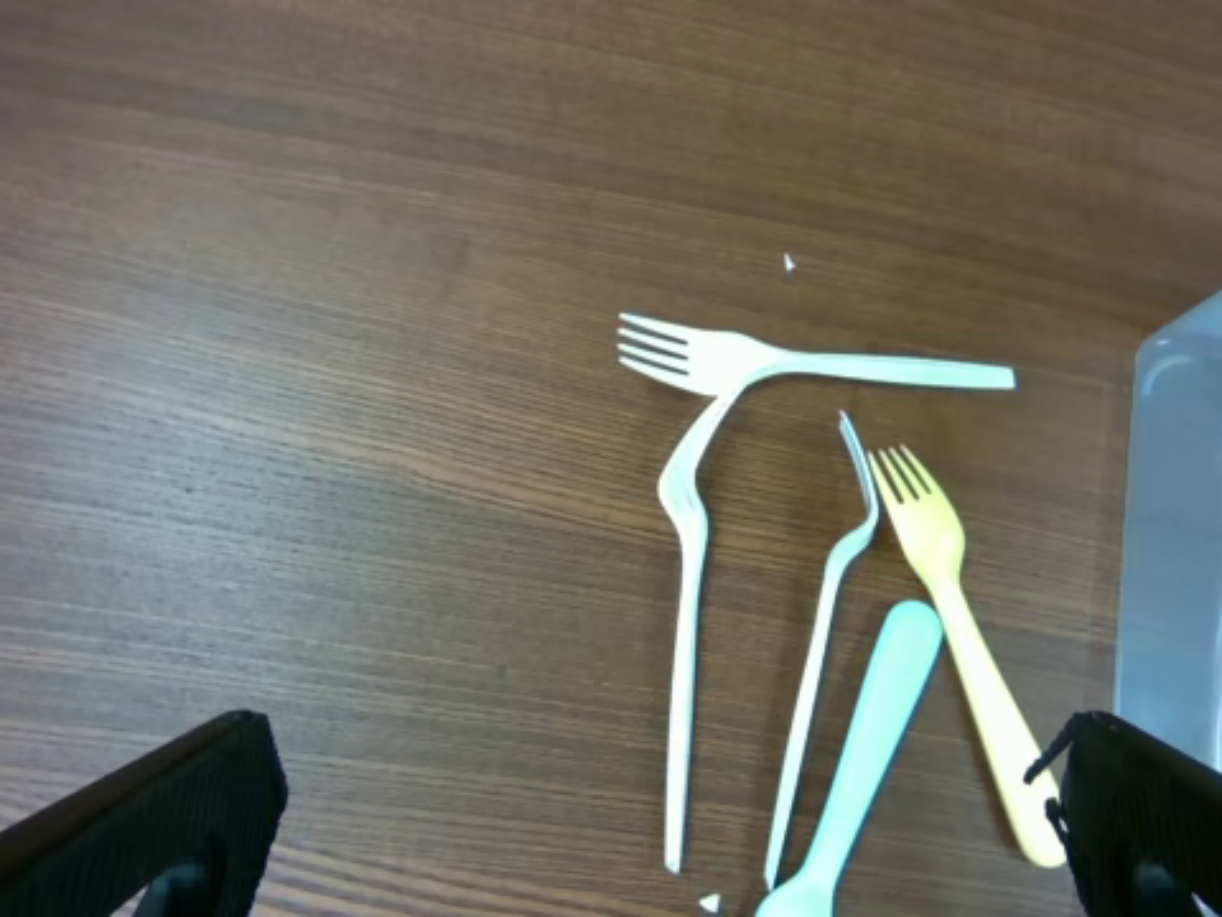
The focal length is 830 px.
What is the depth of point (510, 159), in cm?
33.9
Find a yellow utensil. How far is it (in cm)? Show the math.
Position in the image: (925, 523)
Edges: (898, 451), (1060, 863)
Apparent span = sqrt((1060 - 898)^2 + (863 - 451)^2) = 443 px
True span ≈ 15.9 cm
Distance from the camera = focal length * true span / apparent span = 830 * 15.9 / 443 = 29.8 cm
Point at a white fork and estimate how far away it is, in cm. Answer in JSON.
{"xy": [706, 360], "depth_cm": 32.5}
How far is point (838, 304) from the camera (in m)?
0.342
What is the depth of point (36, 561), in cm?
27.3
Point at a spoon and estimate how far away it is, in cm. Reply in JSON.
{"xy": [910, 638], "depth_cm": 30.5}
